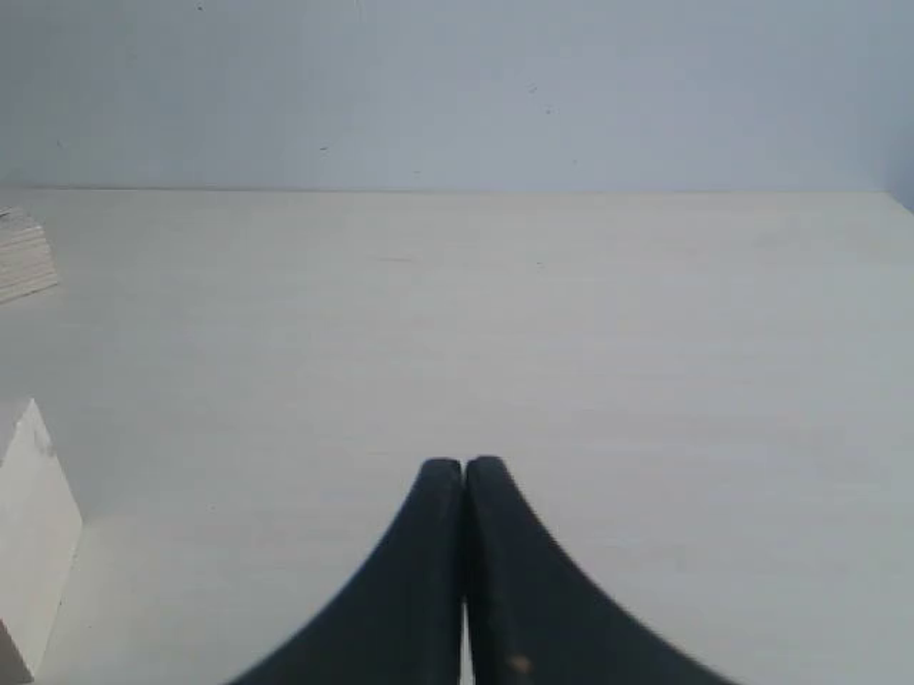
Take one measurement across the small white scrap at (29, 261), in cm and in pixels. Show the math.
Actual size ≈ 5.6 cm
Opposite edges: (29, 216), (29, 293)
Size in the image = 293 - 216 = 77 px
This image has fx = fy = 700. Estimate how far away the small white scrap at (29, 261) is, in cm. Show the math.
Distance = focal length × actual size / size in the image = 700 × 5.6 / 77 = 50.9 cm
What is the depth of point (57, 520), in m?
0.311
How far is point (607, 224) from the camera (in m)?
0.634
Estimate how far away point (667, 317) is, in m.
0.504
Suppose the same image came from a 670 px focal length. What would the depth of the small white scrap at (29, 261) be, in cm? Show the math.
Distance = focal length × actual size / size in the image = 670 × 5.6 / 77 = 48.7 cm
